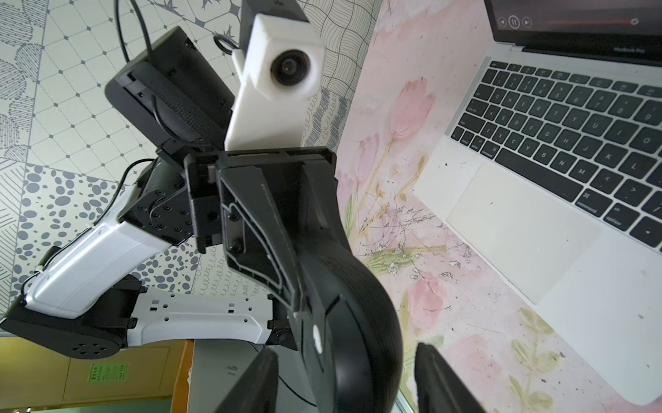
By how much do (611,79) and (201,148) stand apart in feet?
1.175

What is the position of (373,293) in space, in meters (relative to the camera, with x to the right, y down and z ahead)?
(0.016, 0.030, 0.100)

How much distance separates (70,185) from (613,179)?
856 mm

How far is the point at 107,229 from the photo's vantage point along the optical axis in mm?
281

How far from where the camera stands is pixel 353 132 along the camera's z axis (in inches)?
26.15

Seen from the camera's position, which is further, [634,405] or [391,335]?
[634,405]

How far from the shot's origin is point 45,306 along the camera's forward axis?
32.3 cm

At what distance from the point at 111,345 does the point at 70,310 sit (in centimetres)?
6.8

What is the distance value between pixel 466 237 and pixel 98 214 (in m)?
0.736

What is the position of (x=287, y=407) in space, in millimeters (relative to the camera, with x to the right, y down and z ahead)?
(-104, 462, 678)

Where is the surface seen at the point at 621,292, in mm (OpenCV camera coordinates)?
(224, 62, 199)

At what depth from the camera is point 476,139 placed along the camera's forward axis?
340 millimetres

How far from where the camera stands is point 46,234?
1.980 feet

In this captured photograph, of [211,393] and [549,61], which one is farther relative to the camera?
[211,393]

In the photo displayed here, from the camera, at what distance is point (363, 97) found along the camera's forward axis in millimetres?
649

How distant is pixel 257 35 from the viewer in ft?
0.419

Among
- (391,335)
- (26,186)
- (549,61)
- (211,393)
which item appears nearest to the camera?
(391,335)

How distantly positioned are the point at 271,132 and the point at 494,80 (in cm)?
30.6

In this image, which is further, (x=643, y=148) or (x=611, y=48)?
(x=611, y=48)

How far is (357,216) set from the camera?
0.573 metres

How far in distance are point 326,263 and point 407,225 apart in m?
0.344

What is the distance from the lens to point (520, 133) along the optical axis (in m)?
0.291

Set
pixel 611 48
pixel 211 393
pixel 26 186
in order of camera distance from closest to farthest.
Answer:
pixel 611 48
pixel 26 186
pixel 211 393
